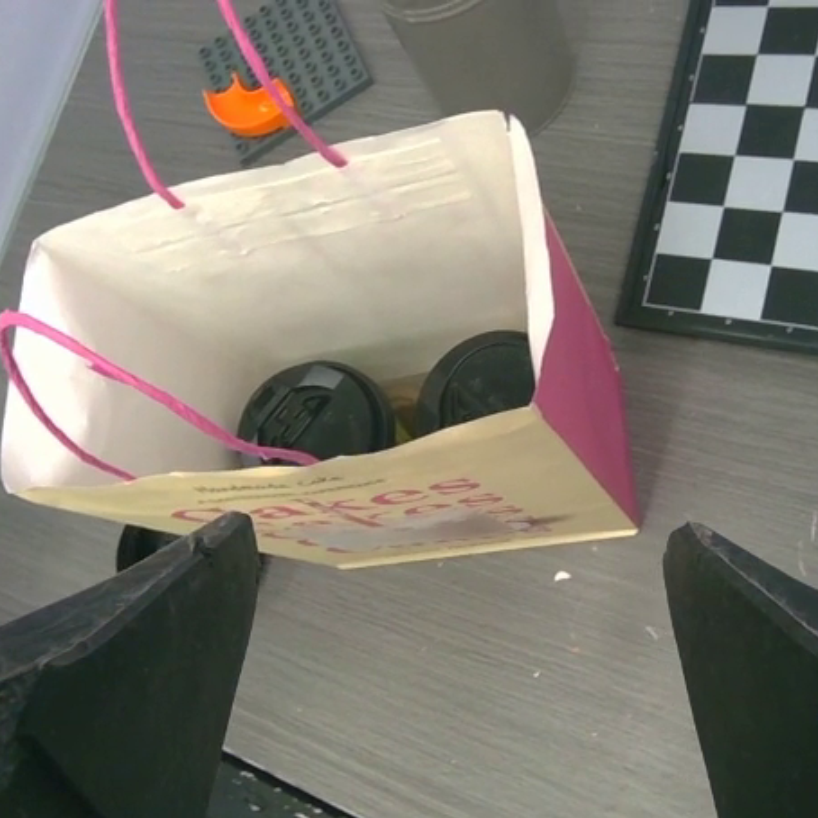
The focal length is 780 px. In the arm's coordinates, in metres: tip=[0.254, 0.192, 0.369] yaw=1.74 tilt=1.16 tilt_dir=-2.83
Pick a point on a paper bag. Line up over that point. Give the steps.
Paper bag: pixel (359, 262)
Where the gripper would land: (649, 615)
Error right in the picture: about -0.105 m
Error up in the picture: about 0.154 m
Picture right, in the arm's axes = (cos(yaw), sin(yaw)) = (cos(1.74), sin(1.74)) = (-0.168, 0.986)
Picture up, in the arm's axes = (-sin(yaw), cos(yaw)) = (-0.986, -0.168)
Move = error right * picture right + error up * picture up = -0.105 * (-0.168, 0.986) + 0.154 * (-0.986, -0.168) = (-0.134, -0.129) m
Goal = tip + move = (0.254, 0.192) + (-0.134, -0.129) = (0.120, 0.063) m
Length of the move = sqrt((-0.134)^2 + (-0.129)^2) = 0.186 m
Lined up before moving (within 0.02 m)? 0.186 >= 0.02, so no
